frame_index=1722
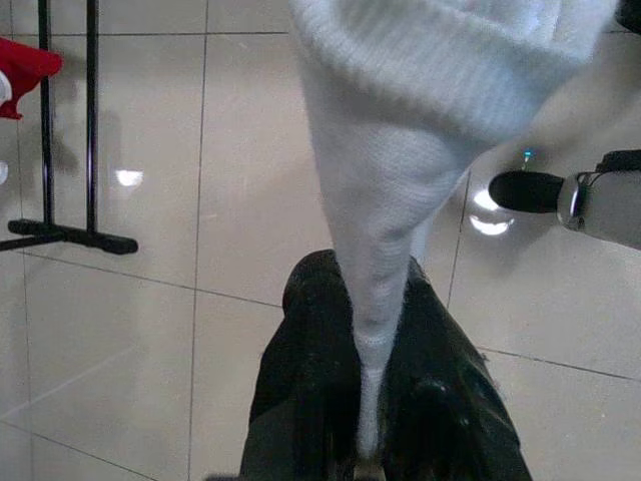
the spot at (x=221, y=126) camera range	823 mm
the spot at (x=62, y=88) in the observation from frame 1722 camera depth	925 mm
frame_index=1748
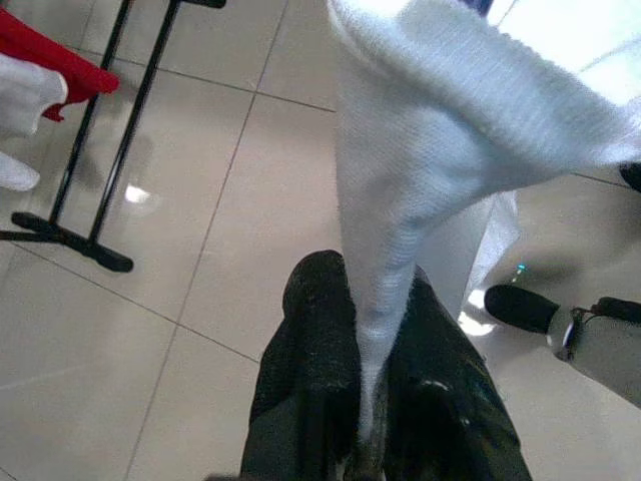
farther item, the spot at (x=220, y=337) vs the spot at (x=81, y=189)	The spot at (x=81, y=189)
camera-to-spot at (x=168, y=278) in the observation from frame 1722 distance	917 mm
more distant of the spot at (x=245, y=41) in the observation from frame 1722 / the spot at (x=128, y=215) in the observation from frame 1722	The spot at (x=128, y=215) in the observation from frame 1722
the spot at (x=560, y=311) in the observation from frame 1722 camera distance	695 mm
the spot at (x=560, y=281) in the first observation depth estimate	686 mm
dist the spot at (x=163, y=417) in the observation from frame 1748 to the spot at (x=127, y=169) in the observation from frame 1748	570 mm
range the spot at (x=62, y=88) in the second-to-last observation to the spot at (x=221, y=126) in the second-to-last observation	420 mm
